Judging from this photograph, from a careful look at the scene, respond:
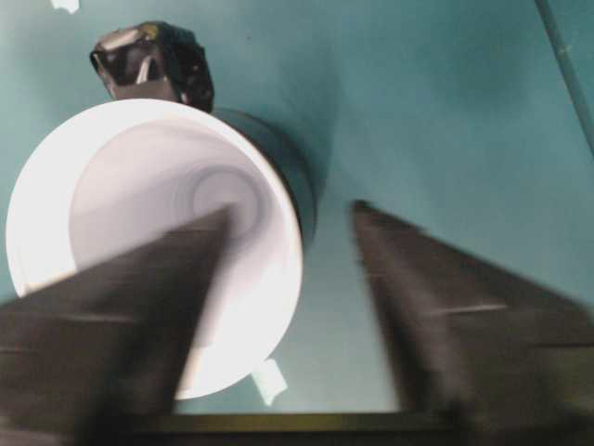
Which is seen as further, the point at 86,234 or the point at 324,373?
the point at 324,373

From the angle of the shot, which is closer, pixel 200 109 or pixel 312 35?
pixel 200 109

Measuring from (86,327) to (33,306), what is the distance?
0.44 inches

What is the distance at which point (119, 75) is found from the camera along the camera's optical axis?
0.561ft

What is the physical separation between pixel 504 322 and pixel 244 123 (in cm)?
16.3

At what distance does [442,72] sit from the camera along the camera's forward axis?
22.4 cm

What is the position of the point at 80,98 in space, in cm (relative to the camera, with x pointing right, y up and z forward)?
(-8.6, 5.3, 24.3)

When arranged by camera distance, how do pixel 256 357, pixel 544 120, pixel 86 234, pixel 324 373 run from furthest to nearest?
pixel 324 373 → pixel 544 120 → pixel 86 234 → pixel 256 357

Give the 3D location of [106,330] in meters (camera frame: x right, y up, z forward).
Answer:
(-0.026, -0.014, 0.085)

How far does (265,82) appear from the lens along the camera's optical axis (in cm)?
23.3

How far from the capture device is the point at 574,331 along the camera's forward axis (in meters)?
0.083

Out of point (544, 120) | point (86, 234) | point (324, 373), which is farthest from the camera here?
point (324, 373)

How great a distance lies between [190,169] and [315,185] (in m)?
0.051

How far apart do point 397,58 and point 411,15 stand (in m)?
0.016

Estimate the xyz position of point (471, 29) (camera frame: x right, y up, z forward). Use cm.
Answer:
(6.5, 7.3, 21.9)

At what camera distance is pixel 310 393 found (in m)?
0.259

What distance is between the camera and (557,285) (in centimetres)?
23.7

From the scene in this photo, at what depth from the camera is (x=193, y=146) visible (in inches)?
8.01

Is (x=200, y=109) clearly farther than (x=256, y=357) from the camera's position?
Yes

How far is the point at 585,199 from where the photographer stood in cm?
22.8

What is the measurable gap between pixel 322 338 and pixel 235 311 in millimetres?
71

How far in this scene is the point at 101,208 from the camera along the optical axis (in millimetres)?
186

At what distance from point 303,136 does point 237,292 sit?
70mm
